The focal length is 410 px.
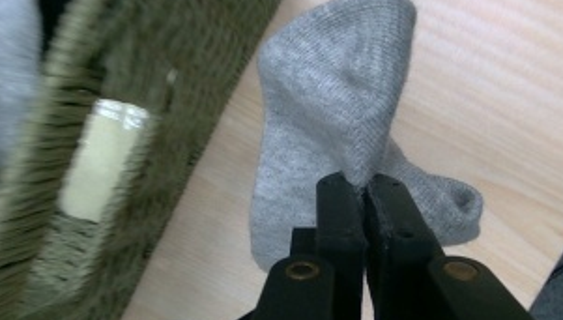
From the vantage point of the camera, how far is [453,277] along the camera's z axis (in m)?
0.066

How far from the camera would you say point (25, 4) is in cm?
19.4

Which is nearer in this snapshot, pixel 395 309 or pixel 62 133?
pixel 395 309

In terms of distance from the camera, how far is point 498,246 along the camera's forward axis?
197 millimetres

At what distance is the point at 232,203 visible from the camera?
0.220 m

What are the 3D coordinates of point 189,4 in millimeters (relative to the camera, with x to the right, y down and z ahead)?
(-29, -49, 136)

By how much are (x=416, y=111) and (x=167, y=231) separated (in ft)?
0.482

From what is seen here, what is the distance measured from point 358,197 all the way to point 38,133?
3.22 inches

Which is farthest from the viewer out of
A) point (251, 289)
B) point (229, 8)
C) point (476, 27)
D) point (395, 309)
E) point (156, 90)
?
point (251, 289)

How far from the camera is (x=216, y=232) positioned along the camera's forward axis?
0.222 m

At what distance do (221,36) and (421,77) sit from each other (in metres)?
0.100

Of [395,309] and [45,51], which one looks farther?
[45,51]

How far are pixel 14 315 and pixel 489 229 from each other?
20.0cm

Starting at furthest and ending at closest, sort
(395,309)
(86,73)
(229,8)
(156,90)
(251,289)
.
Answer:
(251,289), (229,8), (156,90), (86,73), (395,309)

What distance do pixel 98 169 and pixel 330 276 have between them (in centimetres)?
16.9

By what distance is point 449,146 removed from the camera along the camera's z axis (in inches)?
7.87

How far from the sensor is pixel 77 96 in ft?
0.357

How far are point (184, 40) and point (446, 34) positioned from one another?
0.424 ft

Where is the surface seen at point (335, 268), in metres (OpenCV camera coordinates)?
(0.010, 0.021, 0.076)

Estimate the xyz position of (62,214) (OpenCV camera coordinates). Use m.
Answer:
(-0.117, 0.030, 0.230)

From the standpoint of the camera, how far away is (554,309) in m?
0.818

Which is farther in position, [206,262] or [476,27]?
[206,262]

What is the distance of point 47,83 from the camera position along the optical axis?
0.102 meters
